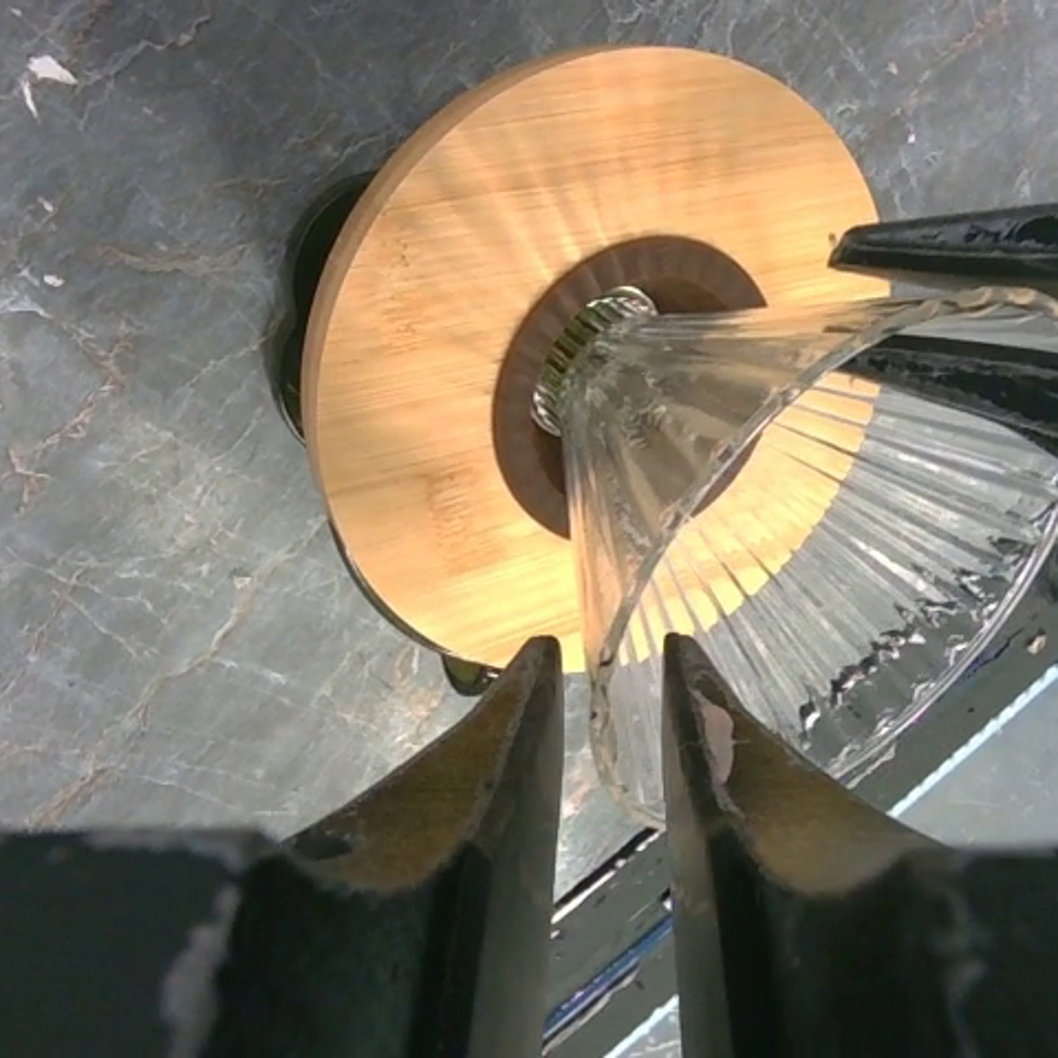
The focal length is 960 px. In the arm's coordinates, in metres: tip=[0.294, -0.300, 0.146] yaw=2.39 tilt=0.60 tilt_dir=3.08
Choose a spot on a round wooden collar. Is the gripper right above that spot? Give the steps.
Round wooden collar: pixel (444, 331)
Spot straight below the gripper: (519, 550)
Error right in the picture ≈ -0.010 m
Error up in the picture ≈ 0.043 m
Picture right, in the arm's axes = (cos(yaw), sin(yaw)) = (cos(2.39), sin(2.39)) = (-0.731, 0.683)
Picture up, in the arm's axes = (-sin(yaw), cos(yaw)) = (-0.683, -0.731)
Move = error right × picture right + error up × picture up = -0.010 × (-0.731, 0.683) + 0.043 × (-0.683, -0.731) = (-0.022, -0.038) m
Target = tip + move = (0.294, -0.300) + (-0.022, -0.038) = (0.272, -0.338) m
Length of the move = √((-0.022)² + (-0.038)²) = 0.044 m
Lined up (within 0.02 m)? 0.044 ≥ 0.02, so no
